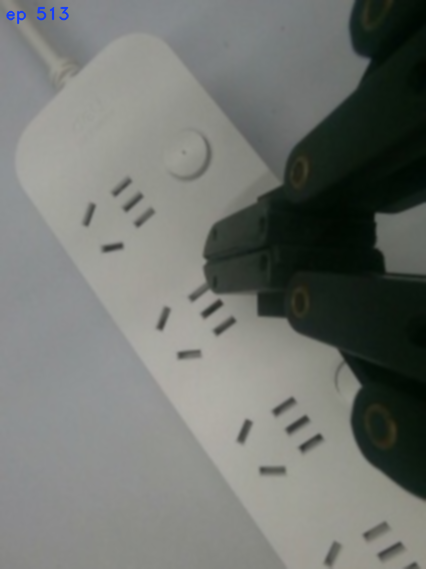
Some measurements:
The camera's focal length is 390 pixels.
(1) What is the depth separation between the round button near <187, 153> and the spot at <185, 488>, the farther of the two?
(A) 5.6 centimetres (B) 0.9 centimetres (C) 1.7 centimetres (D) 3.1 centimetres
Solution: (D)
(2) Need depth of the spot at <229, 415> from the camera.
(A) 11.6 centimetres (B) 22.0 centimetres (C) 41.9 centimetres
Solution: (A)
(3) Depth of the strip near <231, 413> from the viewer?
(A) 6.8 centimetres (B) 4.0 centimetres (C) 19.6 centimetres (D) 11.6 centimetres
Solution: (D)
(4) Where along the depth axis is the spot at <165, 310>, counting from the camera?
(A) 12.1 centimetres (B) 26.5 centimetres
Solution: (A)
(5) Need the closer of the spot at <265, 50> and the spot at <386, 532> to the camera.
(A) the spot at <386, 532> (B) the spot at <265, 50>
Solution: (A)
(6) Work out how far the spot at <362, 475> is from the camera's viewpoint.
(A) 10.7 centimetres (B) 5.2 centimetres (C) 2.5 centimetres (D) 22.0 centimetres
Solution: (A)
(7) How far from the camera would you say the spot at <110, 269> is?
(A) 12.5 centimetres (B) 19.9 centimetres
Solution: (A)
